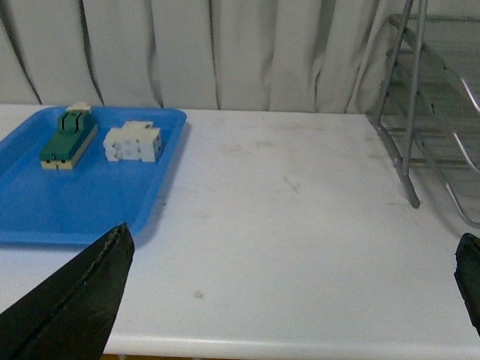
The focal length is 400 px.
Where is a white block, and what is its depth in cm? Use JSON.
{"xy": [133, 142], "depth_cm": 60.0}
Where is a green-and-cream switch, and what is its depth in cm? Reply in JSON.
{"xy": [67, 138], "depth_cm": 60.9}
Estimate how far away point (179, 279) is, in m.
0.421
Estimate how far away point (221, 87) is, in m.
0.750
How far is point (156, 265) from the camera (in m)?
0.439
